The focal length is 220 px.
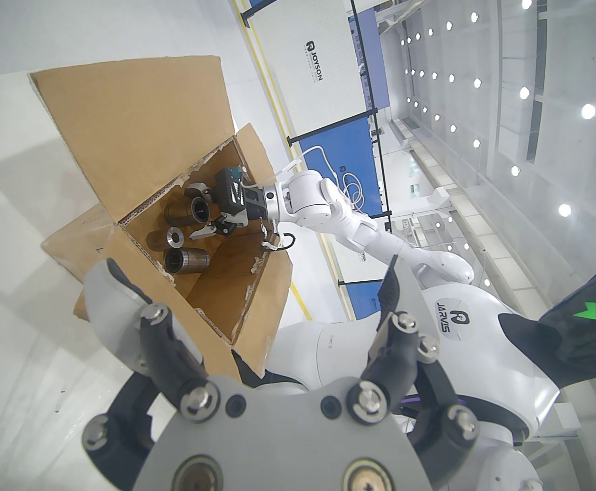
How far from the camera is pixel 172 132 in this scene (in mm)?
251

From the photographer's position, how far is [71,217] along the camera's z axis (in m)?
0.302

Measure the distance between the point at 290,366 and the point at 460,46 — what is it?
297.37 inches

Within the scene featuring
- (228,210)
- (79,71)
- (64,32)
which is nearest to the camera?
(79,71)

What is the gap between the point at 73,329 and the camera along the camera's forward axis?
298 mm

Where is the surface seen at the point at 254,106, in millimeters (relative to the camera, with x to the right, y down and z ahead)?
(-323, -1509, 2313)

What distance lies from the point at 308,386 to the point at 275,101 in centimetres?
313.5

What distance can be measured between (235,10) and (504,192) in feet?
20.072

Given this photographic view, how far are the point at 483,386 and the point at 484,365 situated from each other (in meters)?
0.034

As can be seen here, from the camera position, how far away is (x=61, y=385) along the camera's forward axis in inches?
10.75

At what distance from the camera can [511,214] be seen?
456.5 cm

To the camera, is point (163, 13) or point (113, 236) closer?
point (113, 236)

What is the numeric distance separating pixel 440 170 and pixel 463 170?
62.6cm

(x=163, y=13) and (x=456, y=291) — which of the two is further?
(x=163, y=13)

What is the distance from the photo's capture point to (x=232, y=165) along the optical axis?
456mm

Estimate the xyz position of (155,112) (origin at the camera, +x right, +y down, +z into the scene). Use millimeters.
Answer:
(-134, -141, 222)

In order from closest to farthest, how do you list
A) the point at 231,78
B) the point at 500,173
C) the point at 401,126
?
the point at 231,78
the point at 500,173
the point at 401,126

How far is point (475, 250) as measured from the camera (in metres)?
5.167

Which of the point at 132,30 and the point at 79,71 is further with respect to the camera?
the point at 132,30

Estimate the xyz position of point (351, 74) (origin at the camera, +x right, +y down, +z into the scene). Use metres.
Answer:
(0.730, -1.917, 2.351)

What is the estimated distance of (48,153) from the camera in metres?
0.276

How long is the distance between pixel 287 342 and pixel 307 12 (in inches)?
121.83

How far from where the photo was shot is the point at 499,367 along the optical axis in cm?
34.9
